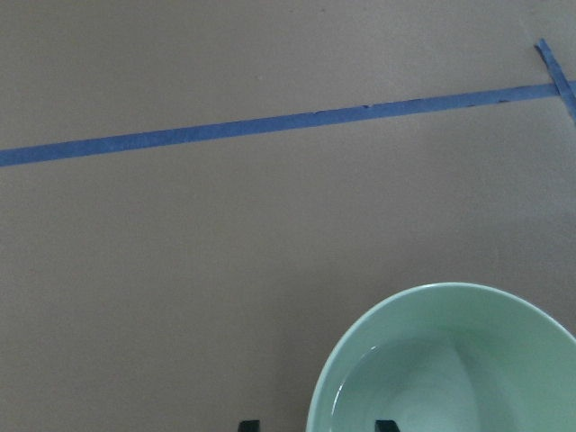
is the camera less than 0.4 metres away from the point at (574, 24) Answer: Yes.
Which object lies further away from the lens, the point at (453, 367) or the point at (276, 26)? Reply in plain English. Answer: Probably the point at (276, 26).
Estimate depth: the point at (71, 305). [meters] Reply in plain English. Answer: Maybe 0.19 metres.
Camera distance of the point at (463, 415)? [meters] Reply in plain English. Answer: Roughly 0.19 metres.
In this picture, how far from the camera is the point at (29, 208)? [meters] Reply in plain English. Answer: About 0.20 metres from the camera.
